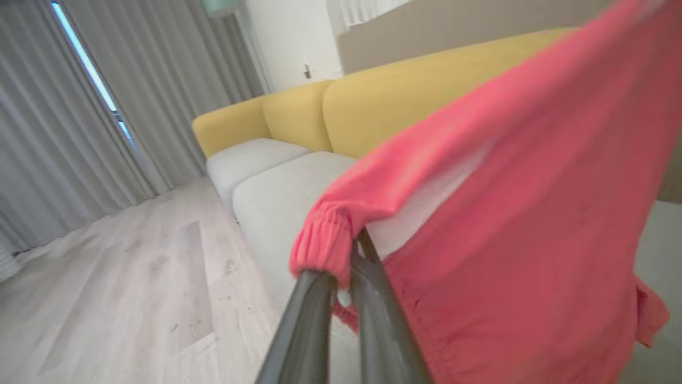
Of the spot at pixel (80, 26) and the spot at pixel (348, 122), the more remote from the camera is the spot at pixel (80, 26).
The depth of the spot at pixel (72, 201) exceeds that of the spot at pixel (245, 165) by 0.98 m.
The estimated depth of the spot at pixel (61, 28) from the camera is 2.12 m.
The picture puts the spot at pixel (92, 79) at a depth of 2.34 m.
